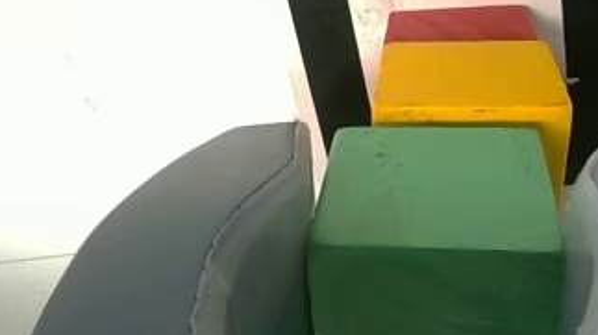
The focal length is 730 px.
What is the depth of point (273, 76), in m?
0.235
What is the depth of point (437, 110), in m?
0.148
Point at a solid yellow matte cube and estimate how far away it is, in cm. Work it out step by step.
Location: (436, 84)
Edge pixels: (375, 91), (571, 125)
Size in the image = sqrt((571 - 375)**2 + (125 - 91)**2) = 199 px
Real size ~ 4.1 cm
Depth = focal length * real size / size in the image = 730 * 4.1 / 199 = 15.0 cm
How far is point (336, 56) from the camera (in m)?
0.228
